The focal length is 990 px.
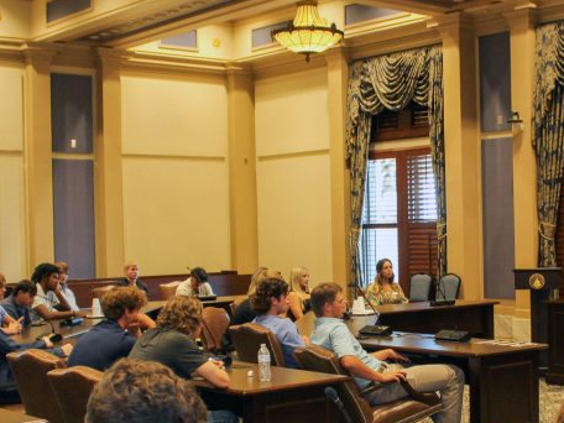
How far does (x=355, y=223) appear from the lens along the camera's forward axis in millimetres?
13345

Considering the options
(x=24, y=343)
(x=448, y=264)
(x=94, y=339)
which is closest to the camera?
(x=94, y=339)

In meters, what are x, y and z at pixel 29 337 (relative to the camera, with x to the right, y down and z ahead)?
(-2.16, 1.08, 8.76)

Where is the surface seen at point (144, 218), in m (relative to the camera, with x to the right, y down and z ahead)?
(-1.97, 0.10, 14.58)

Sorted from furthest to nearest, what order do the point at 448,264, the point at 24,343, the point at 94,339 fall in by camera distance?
the point at 448,264 → the point at 24,343 → the point at 94,339

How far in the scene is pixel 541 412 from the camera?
8091 millimetres

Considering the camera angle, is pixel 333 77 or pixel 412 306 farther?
pixel 333 77

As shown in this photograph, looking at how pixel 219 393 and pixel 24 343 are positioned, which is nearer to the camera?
pixel 219 393

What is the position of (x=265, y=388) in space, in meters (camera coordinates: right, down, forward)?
(-0.09, 0.97, 5.41)

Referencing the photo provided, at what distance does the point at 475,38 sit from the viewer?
12.0 metres

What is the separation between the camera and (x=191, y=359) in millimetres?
5338

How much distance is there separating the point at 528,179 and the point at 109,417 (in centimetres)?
964

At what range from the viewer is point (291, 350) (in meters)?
6.70

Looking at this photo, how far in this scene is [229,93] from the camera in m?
15.2

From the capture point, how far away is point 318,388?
578 centimetres

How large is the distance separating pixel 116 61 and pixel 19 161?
6.28ft

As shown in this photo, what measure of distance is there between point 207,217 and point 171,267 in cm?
97

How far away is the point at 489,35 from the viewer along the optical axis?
11805 millimetres

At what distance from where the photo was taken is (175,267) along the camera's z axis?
48.4 ft

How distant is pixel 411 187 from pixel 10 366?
713cm

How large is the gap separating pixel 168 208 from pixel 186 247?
0.64 metres

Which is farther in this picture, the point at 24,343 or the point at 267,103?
the point at 267,103

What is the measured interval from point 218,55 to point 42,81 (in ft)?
8.69
